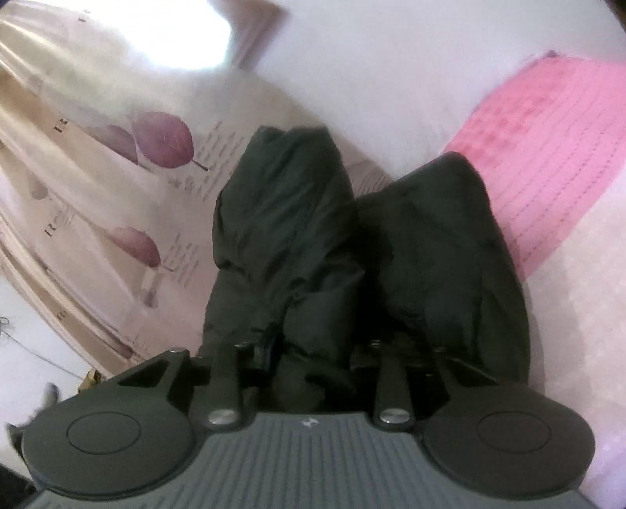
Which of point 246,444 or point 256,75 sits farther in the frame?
point 256,75

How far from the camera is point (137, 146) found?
0.422 m

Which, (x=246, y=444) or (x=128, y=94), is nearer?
(x=246, y=444)

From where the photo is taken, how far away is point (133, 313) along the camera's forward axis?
31.91 inches

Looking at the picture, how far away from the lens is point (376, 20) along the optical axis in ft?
0.947

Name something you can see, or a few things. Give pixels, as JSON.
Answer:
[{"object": "pink bedspread", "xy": [548, 148]}]

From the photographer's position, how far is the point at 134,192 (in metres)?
0.529

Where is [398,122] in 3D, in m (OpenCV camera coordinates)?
(0.126, -0.199, 0.366)

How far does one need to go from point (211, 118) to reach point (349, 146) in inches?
8.57

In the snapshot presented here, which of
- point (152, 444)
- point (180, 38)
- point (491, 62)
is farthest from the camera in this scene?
point (180, 38)

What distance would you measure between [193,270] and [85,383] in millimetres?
1162

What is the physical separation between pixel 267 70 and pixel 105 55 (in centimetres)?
34.1

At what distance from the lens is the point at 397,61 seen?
0.316 metres

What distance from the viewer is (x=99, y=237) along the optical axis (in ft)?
2.275

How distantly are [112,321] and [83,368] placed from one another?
3.380 ft

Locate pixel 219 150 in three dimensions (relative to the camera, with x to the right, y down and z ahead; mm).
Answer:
(-141, -180, 426)

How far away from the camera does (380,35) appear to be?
300mm

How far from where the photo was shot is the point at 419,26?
0.907 ft
